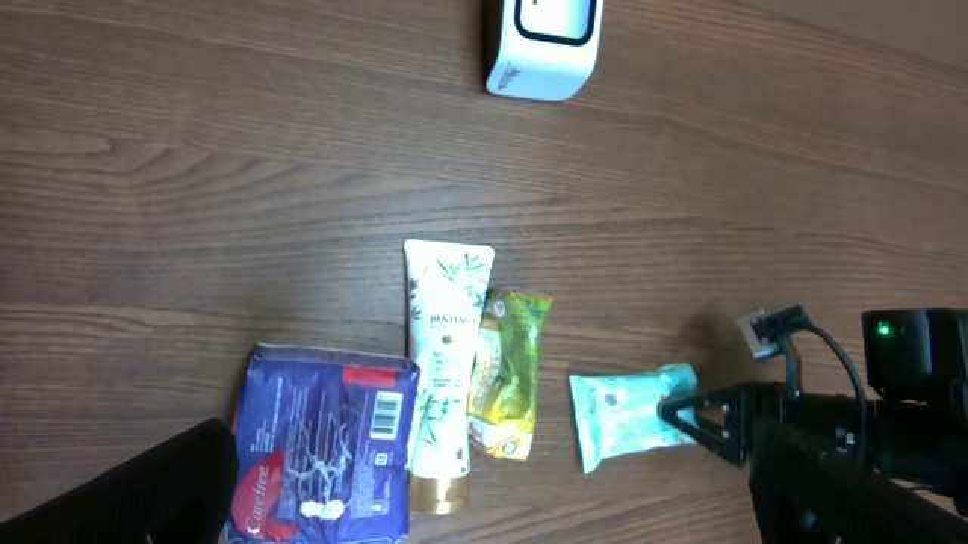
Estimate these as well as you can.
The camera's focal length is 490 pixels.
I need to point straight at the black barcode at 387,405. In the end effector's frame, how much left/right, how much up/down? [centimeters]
left: 7.0 centimetres, then down: 16.6 centimetres
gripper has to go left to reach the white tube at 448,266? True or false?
true
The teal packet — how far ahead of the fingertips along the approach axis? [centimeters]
27.8 centimetres
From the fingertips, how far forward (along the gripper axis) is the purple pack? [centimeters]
18.8 centimetres
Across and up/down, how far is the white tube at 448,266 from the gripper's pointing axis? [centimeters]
left: 3.2 centimetres, then down: 10.4 centimetres
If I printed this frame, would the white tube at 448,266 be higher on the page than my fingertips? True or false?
true
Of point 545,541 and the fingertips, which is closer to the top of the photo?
the fingertips
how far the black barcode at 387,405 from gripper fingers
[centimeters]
27.1 centimetres
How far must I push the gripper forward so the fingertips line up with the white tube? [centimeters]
30.2 centimetres
